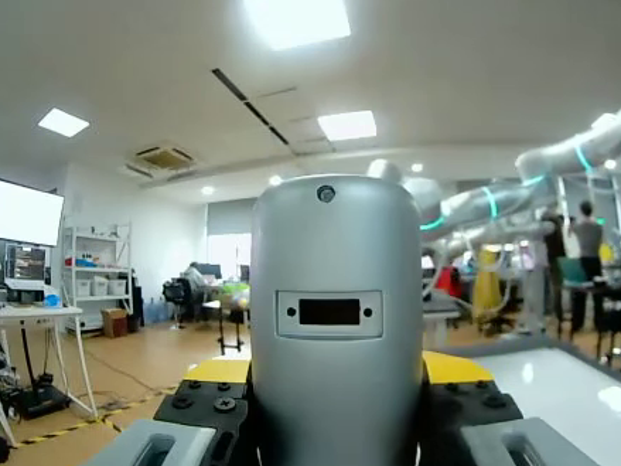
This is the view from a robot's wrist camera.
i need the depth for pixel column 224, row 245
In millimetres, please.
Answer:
5771 mm.
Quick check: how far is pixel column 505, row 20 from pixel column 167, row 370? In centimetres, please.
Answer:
421.7 cm.
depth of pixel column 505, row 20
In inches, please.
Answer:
56.0 in.
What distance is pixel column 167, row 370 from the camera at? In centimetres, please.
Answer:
253.0 cm.
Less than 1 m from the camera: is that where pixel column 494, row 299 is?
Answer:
No.
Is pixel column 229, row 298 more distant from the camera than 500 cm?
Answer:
No.
